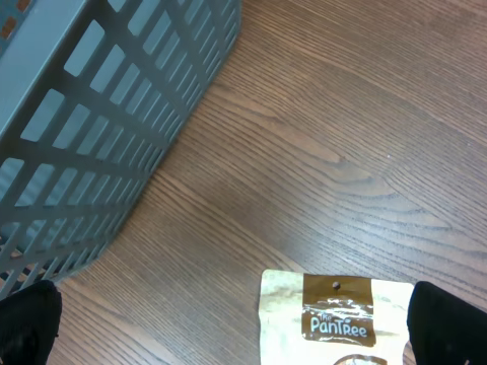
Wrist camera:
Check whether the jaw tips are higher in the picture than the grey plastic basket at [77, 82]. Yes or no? No
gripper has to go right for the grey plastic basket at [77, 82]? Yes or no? No
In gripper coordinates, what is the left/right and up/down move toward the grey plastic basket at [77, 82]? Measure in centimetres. left 7, up 5
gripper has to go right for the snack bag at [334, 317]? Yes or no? Yes
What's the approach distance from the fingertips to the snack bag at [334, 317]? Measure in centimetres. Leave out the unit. 17
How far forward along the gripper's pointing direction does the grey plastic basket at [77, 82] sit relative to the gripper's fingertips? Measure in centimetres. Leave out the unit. 9
